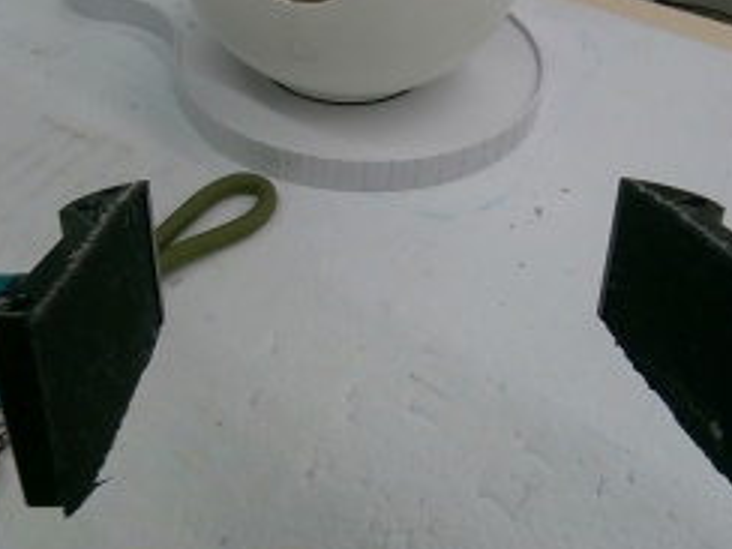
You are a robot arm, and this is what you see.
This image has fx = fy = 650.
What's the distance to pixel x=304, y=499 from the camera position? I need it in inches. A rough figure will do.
About 7 inches.
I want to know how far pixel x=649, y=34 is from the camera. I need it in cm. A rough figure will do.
35 centimetres, roughly.
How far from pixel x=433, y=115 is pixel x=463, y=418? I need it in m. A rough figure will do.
Roughly 0.13 metres.
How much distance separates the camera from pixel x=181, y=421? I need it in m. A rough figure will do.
It's roughly 0.18 metres from the lens.
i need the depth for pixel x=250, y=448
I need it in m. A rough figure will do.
0.18 metres or so.
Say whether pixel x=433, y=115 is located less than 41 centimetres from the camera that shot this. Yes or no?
Yes.
